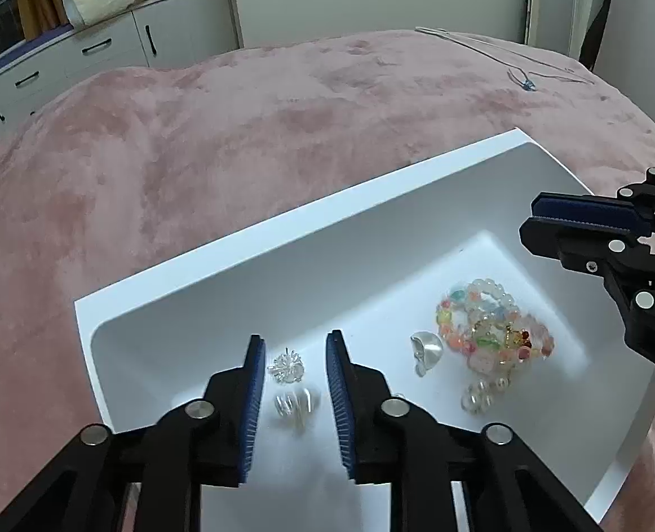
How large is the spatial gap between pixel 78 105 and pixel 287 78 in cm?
27.7

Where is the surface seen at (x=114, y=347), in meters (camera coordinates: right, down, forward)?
(-0.078, 0.031, 0.109)

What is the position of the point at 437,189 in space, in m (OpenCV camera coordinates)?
(0.057, -0.039, 0.171)

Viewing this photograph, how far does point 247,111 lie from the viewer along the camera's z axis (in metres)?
0.348

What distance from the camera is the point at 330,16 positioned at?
88.4 cm

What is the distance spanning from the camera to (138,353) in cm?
12.4

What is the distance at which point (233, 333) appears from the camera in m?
0.157

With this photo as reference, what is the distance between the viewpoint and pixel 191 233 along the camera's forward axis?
0.248 m

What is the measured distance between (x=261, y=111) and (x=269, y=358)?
0.270 metres

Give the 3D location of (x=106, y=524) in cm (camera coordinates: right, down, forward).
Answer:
(-4.2, 5.3, 4.4)

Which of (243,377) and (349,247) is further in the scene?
(349,247)

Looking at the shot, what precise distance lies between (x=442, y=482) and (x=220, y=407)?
5.7cm

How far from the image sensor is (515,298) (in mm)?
245

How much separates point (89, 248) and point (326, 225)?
0.625ft

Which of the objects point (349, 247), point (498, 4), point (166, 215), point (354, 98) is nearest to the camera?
point (349, 247)

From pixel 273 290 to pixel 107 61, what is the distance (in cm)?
140.9

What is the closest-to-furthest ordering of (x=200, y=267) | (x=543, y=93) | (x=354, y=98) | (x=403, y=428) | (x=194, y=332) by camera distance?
(x=403, y=428) < (x=200, y=267) < (x=194, y=332) < (x=354, y=98) < (x=543, y=93)

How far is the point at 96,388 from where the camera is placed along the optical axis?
0.286 ft

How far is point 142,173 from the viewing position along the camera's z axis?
0.972 feet

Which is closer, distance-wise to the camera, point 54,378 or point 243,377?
point 243,377

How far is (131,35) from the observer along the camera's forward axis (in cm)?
93.1

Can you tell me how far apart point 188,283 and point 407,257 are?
5.42 inches
